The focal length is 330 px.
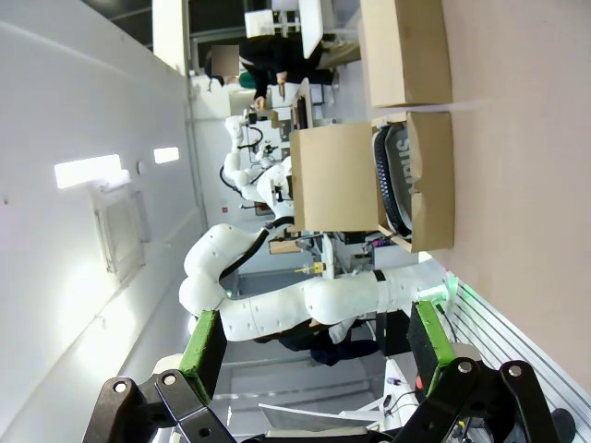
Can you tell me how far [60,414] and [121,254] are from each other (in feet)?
5.230

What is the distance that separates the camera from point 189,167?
5.570m

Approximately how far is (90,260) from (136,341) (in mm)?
955

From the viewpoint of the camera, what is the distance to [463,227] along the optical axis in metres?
0.521

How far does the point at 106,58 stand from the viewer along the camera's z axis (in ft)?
8.417

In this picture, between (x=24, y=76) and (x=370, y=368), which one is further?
(x=370, y=368)

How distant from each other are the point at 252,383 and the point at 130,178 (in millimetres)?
2851

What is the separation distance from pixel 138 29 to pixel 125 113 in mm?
3044

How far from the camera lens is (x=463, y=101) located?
0.461 metres

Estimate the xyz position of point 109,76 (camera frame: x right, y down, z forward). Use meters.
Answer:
(-1.784, -1.459, 2.661)

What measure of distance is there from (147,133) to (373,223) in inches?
146.39

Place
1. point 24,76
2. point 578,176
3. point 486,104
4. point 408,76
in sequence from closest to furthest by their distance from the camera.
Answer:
point 578,176 → point 486,104 → point 408,76 → point 24,76

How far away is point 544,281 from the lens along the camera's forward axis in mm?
329

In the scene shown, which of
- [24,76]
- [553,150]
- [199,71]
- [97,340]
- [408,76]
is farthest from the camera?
[199,71]

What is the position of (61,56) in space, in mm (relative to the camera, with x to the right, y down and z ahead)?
(-1719, -1260, 1817)

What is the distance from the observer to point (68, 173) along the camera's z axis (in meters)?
2.023

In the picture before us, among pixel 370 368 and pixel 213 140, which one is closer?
pixel 370 368

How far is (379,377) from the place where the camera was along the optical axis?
3.924 m

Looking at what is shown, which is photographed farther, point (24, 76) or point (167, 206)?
point (167, 206)

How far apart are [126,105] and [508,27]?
3.605 m

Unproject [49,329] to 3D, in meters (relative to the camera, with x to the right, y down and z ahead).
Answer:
(-1.490, 0.615, 1.592)

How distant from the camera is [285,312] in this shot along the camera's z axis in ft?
2.760

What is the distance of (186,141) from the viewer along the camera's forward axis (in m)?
5.539
